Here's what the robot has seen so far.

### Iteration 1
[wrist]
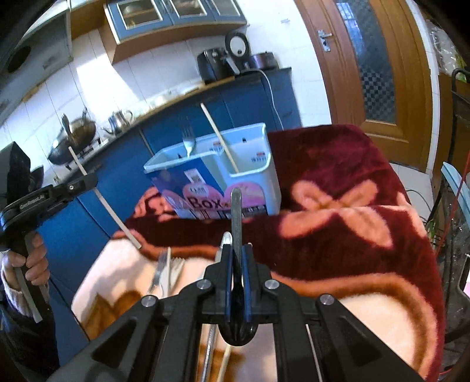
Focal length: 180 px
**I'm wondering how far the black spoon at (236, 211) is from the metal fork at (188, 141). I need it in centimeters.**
19.6 centimetres

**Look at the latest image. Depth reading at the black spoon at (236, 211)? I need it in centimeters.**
11.8 centimetres


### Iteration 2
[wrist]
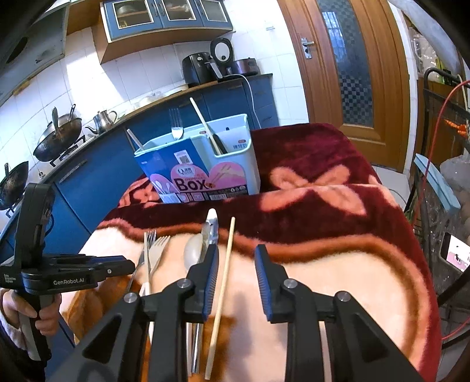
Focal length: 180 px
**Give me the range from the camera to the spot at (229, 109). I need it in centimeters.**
103.3 centimetres


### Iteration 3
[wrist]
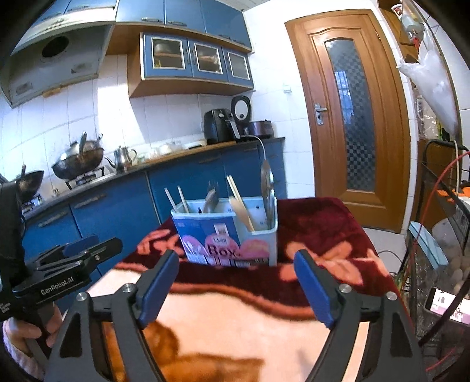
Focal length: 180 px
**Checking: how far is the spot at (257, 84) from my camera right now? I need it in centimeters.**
146.0 centimetres

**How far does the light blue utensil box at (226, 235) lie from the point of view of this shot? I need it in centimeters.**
29.0 centimetres


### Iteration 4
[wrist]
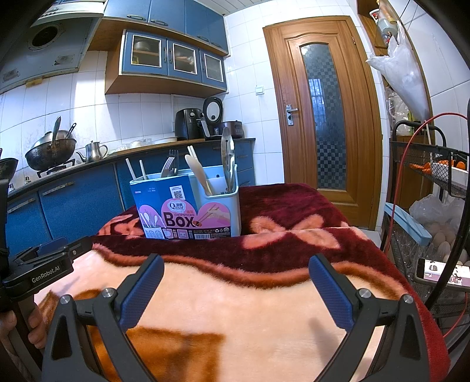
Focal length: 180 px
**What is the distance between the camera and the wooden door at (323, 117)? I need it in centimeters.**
118.3 centimetres

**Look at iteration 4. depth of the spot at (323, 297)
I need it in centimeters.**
8.3 centimetres

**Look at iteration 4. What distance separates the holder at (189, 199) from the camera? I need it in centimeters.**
26.4 centimetres

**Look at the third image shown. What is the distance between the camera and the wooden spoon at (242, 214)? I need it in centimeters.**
27.1 centimetres

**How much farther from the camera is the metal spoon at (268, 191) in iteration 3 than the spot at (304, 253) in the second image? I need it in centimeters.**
14.1 centimetres

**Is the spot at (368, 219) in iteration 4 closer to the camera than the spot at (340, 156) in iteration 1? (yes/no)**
no

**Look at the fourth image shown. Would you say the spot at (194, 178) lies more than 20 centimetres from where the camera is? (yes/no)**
yes

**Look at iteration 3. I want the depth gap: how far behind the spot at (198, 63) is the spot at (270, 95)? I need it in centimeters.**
42.2 centimetres

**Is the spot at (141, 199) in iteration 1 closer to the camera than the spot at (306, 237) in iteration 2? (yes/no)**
no

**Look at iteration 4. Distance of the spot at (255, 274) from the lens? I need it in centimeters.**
19.3 centimetres

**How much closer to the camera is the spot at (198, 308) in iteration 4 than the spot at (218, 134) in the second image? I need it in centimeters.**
12.3 centimetres

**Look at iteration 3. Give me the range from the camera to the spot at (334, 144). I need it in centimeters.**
122.4 centimetres

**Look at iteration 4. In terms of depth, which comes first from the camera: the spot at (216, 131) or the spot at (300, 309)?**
the spot at (300, 309)

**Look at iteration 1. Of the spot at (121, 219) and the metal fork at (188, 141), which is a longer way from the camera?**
the spot at (121, 219)

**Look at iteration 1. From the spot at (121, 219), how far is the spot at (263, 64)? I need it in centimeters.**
136.4 centimetres

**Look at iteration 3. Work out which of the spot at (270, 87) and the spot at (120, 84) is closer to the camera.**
the spot at (120, 84)

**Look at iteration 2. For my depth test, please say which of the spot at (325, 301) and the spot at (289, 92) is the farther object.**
the spot at (289, 92)

